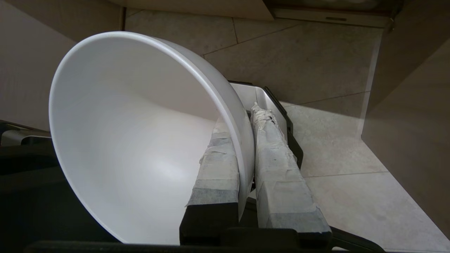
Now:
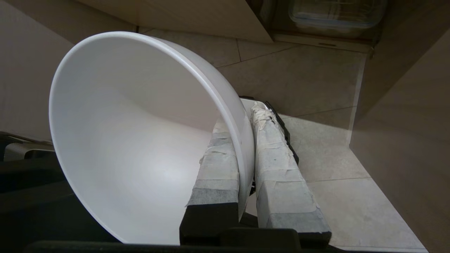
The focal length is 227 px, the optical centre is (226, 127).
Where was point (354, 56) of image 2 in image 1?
[367, 33]
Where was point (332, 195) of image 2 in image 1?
[340, 192]
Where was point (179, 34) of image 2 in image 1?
[170, 16]
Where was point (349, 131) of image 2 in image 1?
[361, 120]
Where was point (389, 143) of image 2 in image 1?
[419, 133]
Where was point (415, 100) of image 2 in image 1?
out of view
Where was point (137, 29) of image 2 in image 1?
[124, 11]
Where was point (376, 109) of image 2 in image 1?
[398, 92]
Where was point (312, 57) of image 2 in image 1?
[319, 36]
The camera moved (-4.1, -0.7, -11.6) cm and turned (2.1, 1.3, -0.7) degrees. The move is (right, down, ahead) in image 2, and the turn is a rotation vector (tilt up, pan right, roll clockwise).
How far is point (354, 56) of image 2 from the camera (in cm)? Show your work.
Same point in image 1: (367, 33)
Lens distortion: small
With the camera's turn undone = (367, 33) rotated by (-2.1, -1.3, 0.7) degrees = (359, 45)
Disparity in y = 45 - 56 = -11 px
Pixels from centre = 45 - 127 = -82 px
Depth = (focal length * move down - pixels from centre * move ahead) / disparity = (227 * (-0.7) - (-82) * (-11.6)) / (-11) = (-158.9 - 951.2) / (-11) = -1110.1 / (-11) = 100.9 cm
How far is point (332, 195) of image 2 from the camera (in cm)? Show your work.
Same point in image 1: (340, 192)
Lens distortion: small
With the camera's turn undone = (340, 192) rotated by (-2.1, -1.3, 0.7) degrees = (334, 202)
Disparity in y = 202 - 195 = 7 px, too small to triangulate
Depth ~ 113.0 cm
